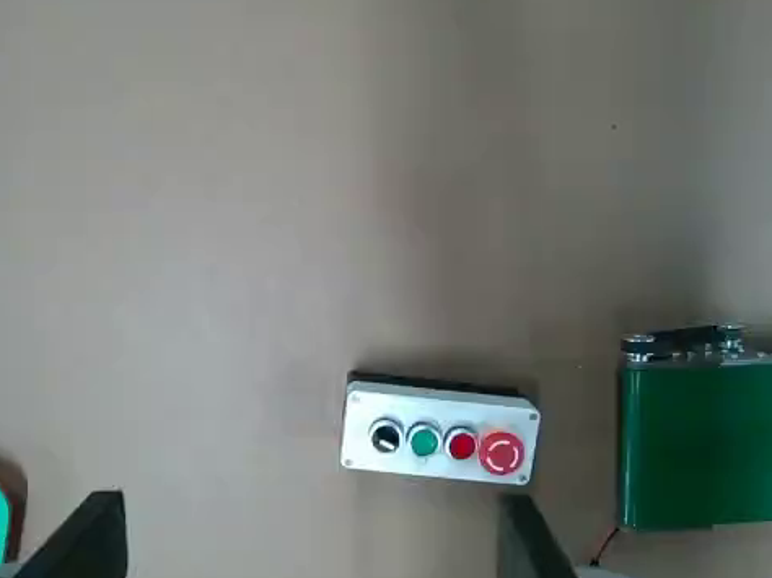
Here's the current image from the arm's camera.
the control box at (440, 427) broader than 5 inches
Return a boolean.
false
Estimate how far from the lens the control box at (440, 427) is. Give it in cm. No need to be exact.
55
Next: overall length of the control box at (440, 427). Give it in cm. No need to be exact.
17
